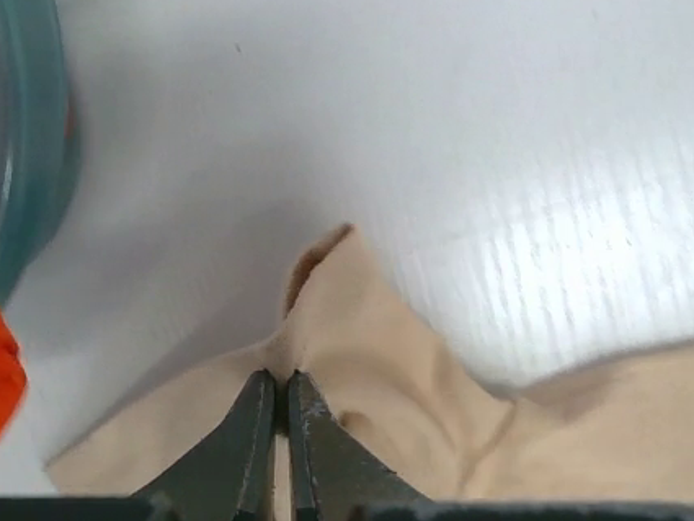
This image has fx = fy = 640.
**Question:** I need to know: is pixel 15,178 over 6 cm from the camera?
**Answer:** yes

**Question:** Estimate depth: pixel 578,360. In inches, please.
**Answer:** about 7.8 in

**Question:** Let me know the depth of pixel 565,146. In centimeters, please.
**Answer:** about 19.4 cm

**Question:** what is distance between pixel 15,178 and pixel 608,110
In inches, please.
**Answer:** about 6.2 in

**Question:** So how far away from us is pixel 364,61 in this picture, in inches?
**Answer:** about 7.8 in

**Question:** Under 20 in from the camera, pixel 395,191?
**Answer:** yes

